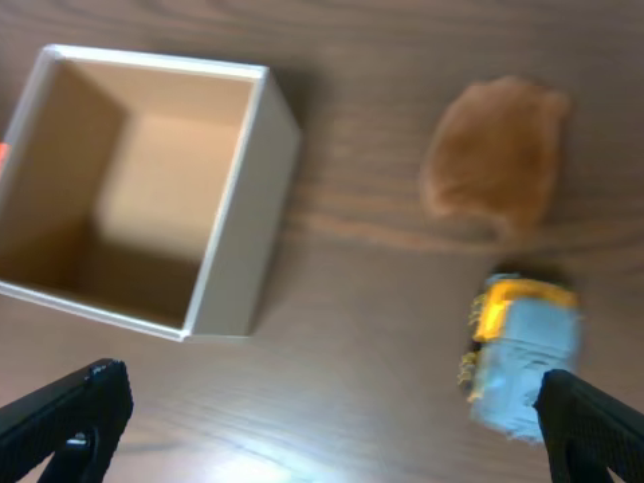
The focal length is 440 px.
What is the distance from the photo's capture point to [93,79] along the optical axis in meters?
0.372

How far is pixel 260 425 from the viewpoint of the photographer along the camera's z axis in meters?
0.342

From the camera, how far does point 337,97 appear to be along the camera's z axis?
397 mm

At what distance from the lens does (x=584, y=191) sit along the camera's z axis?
0.336 metres

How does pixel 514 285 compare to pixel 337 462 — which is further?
pixel 337 462

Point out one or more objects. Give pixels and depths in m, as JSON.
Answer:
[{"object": "toy truck", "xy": [521, 354], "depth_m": 0.256}]

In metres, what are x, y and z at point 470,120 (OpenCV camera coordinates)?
(0.104, -0.085, 0.300)

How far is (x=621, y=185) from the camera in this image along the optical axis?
1.089 ft

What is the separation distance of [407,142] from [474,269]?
121mm

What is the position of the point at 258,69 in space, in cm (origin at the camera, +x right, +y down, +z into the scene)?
(-4.5, -12.1, 30.6)

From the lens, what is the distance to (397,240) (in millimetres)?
356

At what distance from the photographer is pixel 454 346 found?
0.329m

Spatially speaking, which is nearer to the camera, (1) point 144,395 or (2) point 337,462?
(2) point 337,462

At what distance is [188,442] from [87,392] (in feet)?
0.999

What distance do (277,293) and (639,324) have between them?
0.897ft

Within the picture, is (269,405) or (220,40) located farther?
(220,40)

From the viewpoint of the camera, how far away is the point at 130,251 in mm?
399

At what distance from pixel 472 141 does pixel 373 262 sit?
121 mm
